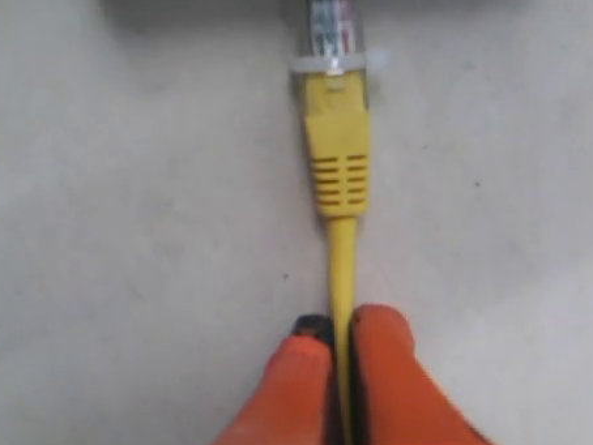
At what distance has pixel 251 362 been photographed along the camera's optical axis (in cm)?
12.8

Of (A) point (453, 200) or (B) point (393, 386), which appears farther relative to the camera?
(A) point (453, 200)

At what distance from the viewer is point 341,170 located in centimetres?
11.3

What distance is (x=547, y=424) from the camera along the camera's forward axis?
0.149m

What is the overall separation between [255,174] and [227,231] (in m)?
0.012

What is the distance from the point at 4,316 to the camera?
115 millimetres

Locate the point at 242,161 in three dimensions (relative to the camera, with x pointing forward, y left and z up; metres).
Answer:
(0.117, 0.010, 0.011)

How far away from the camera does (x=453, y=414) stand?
0.082 meters

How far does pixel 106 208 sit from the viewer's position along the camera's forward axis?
0.374 feet

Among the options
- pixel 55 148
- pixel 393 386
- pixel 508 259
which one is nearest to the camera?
pixel 393 386

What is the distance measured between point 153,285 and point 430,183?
0.056 metres

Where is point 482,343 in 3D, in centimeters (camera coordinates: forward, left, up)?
(13.9, -4.0, -2.6)

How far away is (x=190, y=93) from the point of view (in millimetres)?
112

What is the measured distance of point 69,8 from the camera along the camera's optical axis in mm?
105

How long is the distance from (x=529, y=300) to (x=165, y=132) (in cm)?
8.5

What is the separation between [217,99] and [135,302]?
0.129 feet

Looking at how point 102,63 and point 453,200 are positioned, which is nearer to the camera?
point 102,63

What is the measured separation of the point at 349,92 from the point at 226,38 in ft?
0.077

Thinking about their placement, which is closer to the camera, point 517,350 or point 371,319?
point 371,319

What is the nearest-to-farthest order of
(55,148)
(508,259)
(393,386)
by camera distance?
(393,386) < (55,148) < (508,259)

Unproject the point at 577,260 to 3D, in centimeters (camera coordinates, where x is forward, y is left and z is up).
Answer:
(14.0, -6.2, -0.8)

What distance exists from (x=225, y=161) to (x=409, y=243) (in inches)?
1.61

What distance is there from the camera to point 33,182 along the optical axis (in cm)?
11.0
